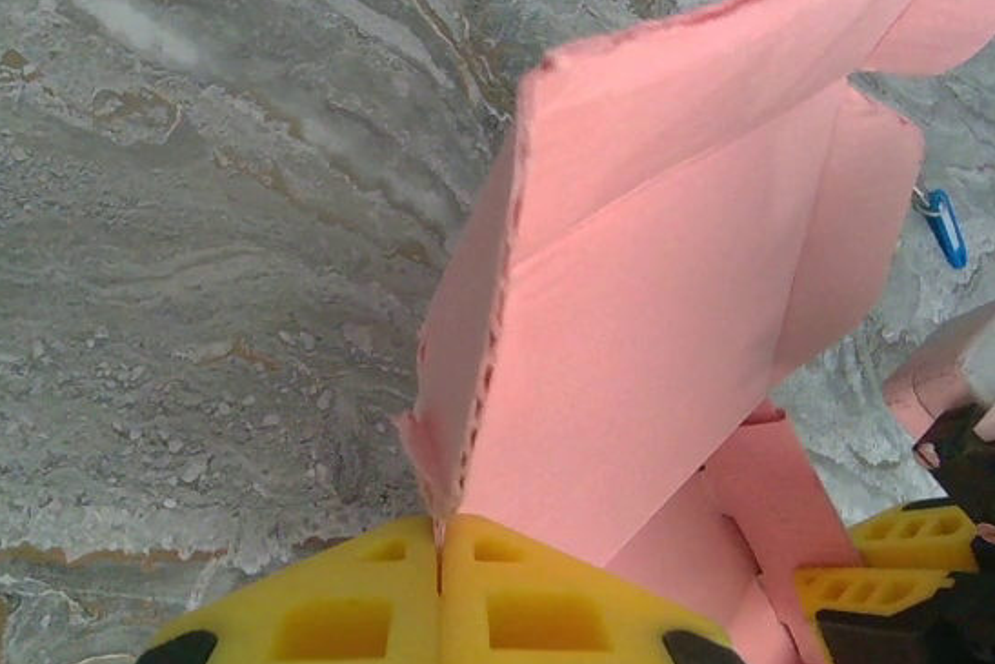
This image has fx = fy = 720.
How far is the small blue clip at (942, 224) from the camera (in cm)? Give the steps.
Physical span: about 5.2 cm
Edges: (925, 189), (965, 269)
Span in the image = sqrt((965 - 925)^2 + (269 - 189)^2) = 89 px
Distance = focal length * physical span / span in the image = 720 * 5.2 / 89 = 42.1 cm
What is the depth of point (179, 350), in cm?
17.8
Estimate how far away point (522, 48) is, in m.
0.27
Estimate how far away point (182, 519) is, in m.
0.17
